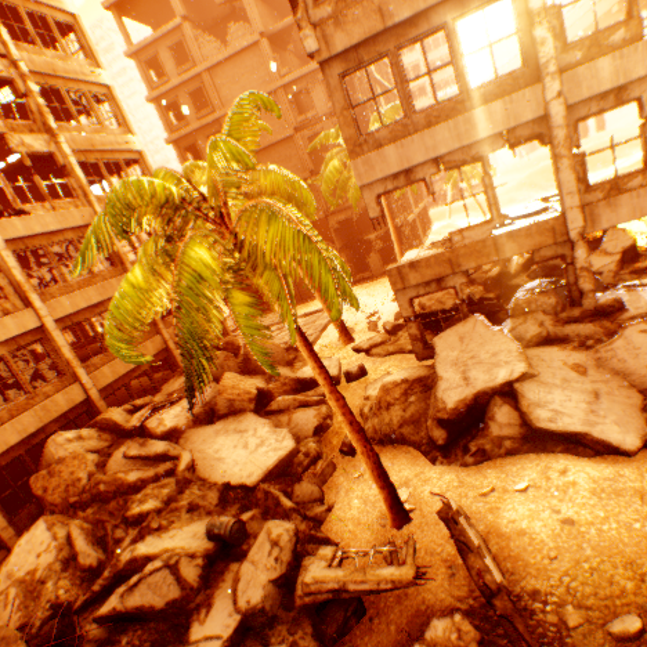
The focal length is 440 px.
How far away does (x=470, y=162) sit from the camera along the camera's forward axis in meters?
11.5

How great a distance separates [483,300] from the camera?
1613 centimetres

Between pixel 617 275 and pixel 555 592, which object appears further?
pixel 617 275

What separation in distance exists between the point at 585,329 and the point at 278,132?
98.4 feet

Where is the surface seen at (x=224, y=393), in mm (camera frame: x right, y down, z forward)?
(-3306, 2456, 15175)

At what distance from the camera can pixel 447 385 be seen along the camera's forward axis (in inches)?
413

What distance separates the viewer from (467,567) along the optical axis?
6225mm

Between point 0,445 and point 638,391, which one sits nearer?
point 638,391

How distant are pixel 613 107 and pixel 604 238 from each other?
7.20 metres

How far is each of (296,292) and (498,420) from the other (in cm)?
3058

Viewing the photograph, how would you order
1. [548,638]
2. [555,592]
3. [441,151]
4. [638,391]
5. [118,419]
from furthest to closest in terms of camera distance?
[118,419], [441,151], [638,391], [555,592], [548,638]

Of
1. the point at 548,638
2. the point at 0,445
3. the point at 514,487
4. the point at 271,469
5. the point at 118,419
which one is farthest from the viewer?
the point at 118,419

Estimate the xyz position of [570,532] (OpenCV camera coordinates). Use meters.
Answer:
(4.13, 3.52, 6.78)

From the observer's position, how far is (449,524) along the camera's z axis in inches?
270

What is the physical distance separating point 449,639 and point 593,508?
334 cm

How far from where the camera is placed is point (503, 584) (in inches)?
235

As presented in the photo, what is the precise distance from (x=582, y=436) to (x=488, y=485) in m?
2.16

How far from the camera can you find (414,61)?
6788cm

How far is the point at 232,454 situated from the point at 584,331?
10560mm

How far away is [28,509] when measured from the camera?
14.3m

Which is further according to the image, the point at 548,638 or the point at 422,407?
the point at 422,407

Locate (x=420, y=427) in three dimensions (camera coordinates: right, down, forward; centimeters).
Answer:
(267, 287, 1159)

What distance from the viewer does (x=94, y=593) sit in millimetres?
8935
